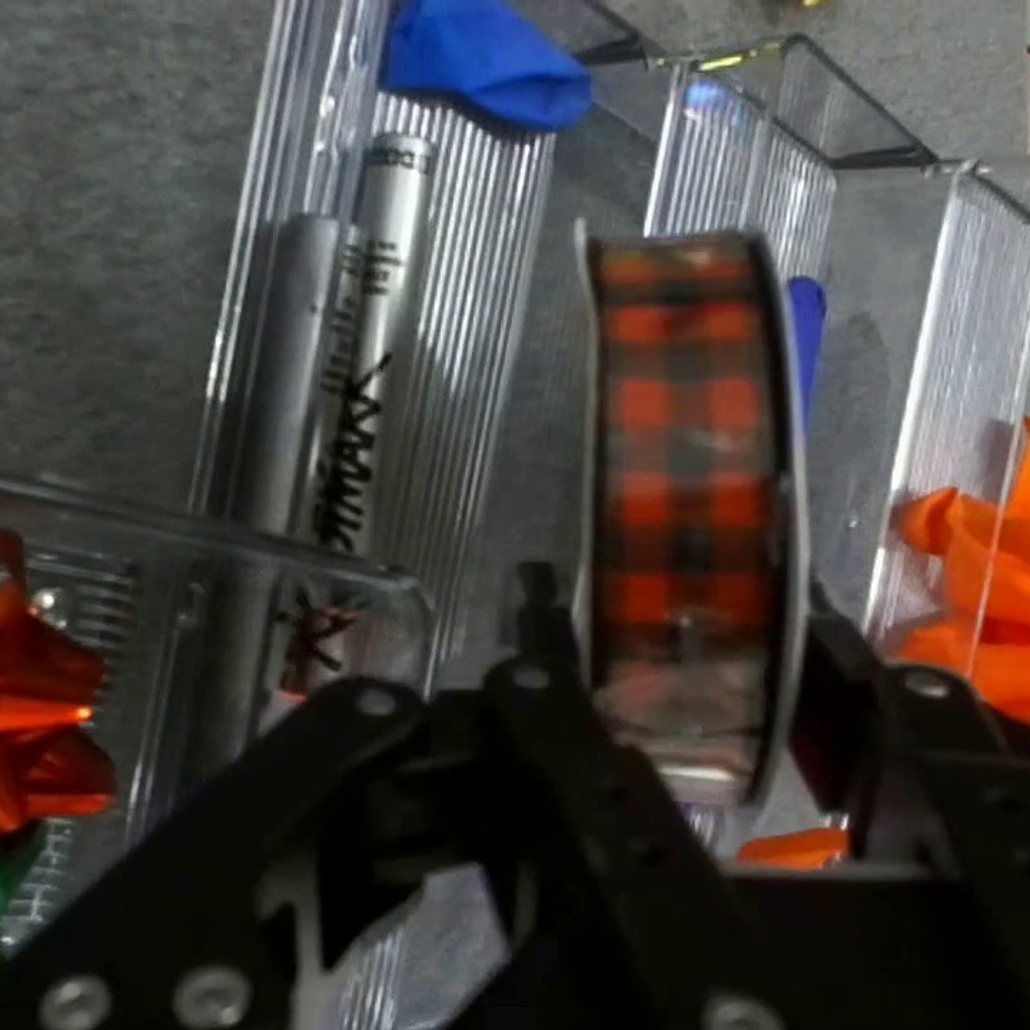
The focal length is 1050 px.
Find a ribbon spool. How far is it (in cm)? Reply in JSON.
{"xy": [695, 612], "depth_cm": 14.6}
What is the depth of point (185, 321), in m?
0.205
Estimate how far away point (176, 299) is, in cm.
20.3
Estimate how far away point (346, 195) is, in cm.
22.7
